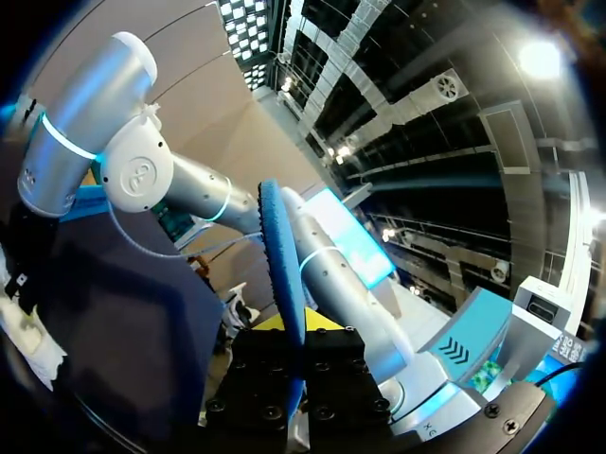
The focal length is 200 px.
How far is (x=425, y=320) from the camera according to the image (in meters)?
2.349

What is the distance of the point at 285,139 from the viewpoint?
2.194 metres

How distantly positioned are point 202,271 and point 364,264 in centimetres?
169.4

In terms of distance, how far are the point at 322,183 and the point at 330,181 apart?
6728mm

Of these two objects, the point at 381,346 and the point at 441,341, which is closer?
the point at 381,346

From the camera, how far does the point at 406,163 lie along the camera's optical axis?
18.277 feet

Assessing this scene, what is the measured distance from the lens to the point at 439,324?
213.8 centimetres

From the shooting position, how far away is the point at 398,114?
433.3cm

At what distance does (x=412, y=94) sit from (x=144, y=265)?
564.2 centimetres

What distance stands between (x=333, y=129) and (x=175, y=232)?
727.0 cm

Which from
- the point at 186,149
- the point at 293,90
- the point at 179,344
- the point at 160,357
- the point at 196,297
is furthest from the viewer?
the point at 293,90

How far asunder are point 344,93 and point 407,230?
5557 mm

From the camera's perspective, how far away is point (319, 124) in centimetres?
752.2

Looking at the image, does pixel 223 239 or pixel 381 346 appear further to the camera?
pixel 223 239

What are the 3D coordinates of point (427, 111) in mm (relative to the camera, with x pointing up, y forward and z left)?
(2950, 3506, -3083)

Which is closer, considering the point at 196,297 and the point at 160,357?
the point at 160,357

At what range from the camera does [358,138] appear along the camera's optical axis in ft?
20.783

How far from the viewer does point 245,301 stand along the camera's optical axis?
6.837ft

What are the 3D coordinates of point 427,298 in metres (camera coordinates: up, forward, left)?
(-2.907, 7.140, -5.504)

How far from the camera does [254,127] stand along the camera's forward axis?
216.6 centimetres

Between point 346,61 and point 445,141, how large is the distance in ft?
11.473

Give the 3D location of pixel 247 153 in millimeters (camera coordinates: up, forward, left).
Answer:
(919, 2174, 630)

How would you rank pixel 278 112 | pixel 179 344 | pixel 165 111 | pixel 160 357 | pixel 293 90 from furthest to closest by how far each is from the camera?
pixel 278 112, pixel 293 90, pixel 165 111, pixel 179 344, pixel 160 357
